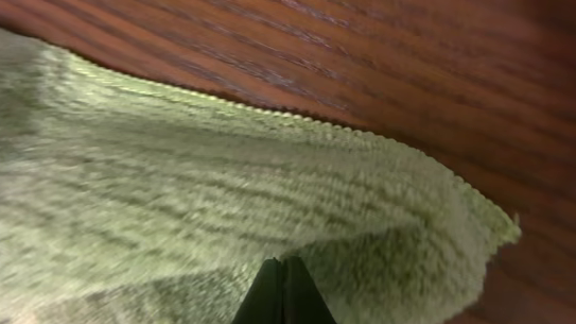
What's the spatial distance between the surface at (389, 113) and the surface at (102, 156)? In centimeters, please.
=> 8.8
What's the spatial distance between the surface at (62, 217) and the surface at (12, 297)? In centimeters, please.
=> 3.7
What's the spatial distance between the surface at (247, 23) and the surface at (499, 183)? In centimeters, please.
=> 8.2
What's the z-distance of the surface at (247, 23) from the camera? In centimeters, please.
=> 9.9
